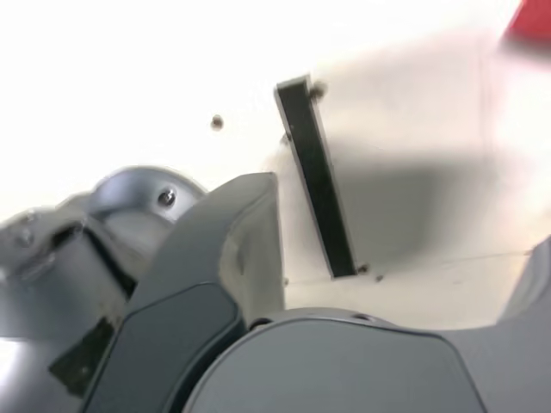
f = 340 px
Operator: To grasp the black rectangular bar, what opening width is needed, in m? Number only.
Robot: 0.019
